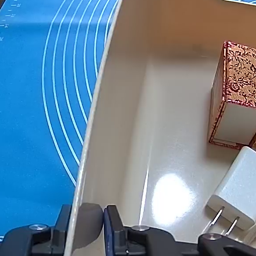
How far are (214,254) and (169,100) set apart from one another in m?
0.211

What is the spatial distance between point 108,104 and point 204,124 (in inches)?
5.59

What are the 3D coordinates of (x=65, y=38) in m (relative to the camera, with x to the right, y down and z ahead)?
(-0.064, -0.093, 0.331)

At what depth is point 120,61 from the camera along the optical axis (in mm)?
171

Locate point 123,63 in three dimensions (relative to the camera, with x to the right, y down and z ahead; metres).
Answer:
(-0.002, -0.035, 0.179)

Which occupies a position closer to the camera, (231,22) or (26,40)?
(231,22)

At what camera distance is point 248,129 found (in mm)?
234

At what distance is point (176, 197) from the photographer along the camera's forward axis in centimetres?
23.5

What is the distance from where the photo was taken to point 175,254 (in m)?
0.082

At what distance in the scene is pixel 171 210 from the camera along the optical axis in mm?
230

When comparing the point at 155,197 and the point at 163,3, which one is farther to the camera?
the point at 163,3

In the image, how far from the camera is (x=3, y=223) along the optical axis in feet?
0.741

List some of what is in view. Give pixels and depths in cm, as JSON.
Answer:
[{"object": "patterned box", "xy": [240, 93], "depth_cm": 21.8}, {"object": "white charger", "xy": [245, 188], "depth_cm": 21.4}]

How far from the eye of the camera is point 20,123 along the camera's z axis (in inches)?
10.78

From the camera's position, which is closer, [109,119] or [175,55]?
[109,119]

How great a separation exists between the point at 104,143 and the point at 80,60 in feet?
0.611

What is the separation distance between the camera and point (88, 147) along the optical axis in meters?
0.116
